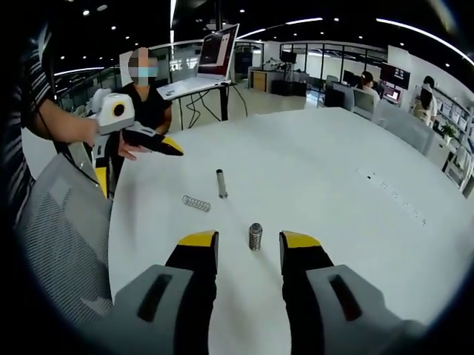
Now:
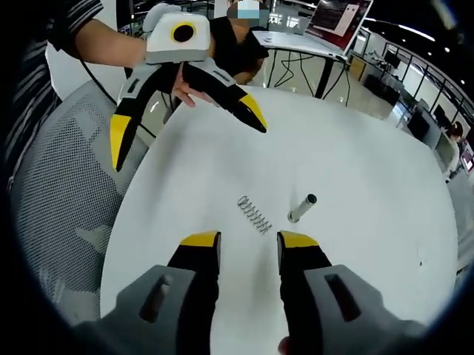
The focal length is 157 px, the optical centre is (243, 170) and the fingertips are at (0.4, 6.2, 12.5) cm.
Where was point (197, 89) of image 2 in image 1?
[134, 145]
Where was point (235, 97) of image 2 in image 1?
[159, 141]
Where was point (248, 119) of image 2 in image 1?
[170, 151]
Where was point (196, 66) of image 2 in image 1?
[130, 129]
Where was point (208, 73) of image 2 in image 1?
[139, 132]
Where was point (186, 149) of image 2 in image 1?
[142, 193]
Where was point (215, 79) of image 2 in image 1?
[144, 134]
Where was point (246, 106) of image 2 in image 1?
[167, 144]
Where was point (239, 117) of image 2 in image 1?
[165, 152]
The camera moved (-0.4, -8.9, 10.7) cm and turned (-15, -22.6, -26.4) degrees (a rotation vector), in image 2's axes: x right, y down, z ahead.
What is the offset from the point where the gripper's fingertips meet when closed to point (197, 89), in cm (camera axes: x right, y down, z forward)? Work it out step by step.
Same point in image 1: (134, 145)
Lens distortion: too large to triangulate
Depth by eye ≈ 17.2 cm
Right of the camera ≈ -5.7 cm
Down from the camera ≈ -10.1 cm
Offset = (right, down, depth) − fingertips = (-5.7, -10.1, 17.2) − (0.4, 6.2, 12.5) = (-6.1, -16.3, 4.7) cm
Between the fingers? no
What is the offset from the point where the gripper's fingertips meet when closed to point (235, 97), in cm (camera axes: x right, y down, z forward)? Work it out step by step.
Same point in image 1: (159, 141)
Lens distortion: too large to triangulate
Depth by eye ≈ 16.0 cm
Right of the camera ≈ -0.8 cm
Down from the camera ≈ -8.1 cm
Offset = (right, down, depth) − fingertips = (-0.8, -8.1, 16.0) − (0.4, 6.2, 12.5) = (-1.2, -14.3, 3.5) cm
Between the fingers? no
